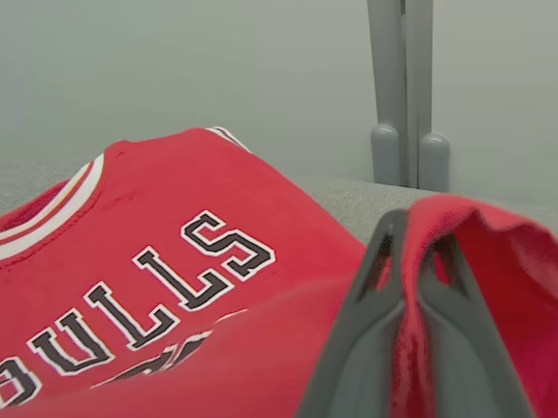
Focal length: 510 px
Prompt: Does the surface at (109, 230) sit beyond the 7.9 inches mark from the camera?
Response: yes

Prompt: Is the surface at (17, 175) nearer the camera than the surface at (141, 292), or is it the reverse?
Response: the surface at (141, 292)

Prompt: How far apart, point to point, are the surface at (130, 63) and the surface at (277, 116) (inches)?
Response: 9 inches

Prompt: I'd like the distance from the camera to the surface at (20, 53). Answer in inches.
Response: 34 inches

